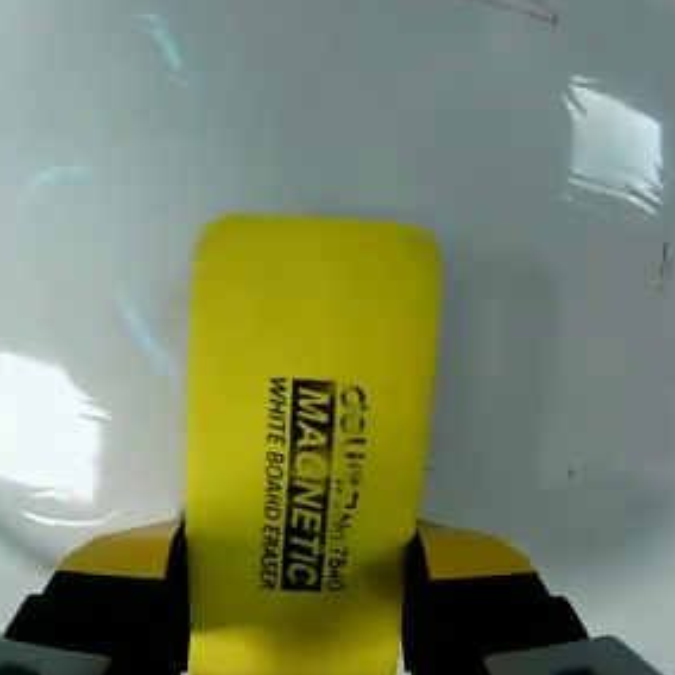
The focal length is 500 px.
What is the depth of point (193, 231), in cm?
12.4
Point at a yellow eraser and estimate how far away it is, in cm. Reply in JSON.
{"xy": [312, 341], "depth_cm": 8.8}
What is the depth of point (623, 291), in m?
0.124
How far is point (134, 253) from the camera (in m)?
0.124
